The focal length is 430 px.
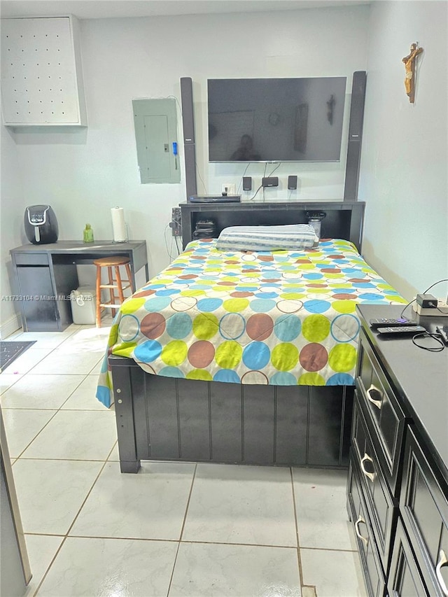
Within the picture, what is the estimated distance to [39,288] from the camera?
11.6 feet

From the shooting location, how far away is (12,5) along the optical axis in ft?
10.0

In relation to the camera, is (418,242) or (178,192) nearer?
(418,242)

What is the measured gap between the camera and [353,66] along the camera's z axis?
10.8ft

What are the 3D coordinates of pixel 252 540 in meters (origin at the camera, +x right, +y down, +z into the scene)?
(0.10, 0.89, 1.56)

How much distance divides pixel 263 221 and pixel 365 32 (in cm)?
159

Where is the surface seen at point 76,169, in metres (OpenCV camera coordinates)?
(-1.28, -1.12, 3.71)

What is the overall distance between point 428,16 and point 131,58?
7.55 ft

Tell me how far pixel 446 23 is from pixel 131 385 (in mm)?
2026

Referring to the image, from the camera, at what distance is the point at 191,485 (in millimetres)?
1838

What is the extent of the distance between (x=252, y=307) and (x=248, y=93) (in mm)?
2253

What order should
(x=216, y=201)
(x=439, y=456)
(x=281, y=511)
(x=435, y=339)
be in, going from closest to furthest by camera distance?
(x=439, y=456), (x=435, y=339), (x=281, y=511), (x=216, y=201)

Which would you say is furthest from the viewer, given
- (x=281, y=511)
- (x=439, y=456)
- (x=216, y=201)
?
(x=216, y=201)

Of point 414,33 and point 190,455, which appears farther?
point 414,33

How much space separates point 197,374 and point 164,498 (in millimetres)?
542

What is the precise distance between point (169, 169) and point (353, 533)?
2995 mm

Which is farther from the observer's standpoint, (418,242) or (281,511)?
(418,242)

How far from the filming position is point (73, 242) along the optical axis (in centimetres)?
373

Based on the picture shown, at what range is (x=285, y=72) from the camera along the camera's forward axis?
3361 millimetres

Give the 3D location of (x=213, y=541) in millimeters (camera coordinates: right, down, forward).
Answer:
(-37, 892, 1563)

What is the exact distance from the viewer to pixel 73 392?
8.67 feet

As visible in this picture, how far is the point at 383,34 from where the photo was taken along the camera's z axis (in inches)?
111

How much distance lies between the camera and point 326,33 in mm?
3258
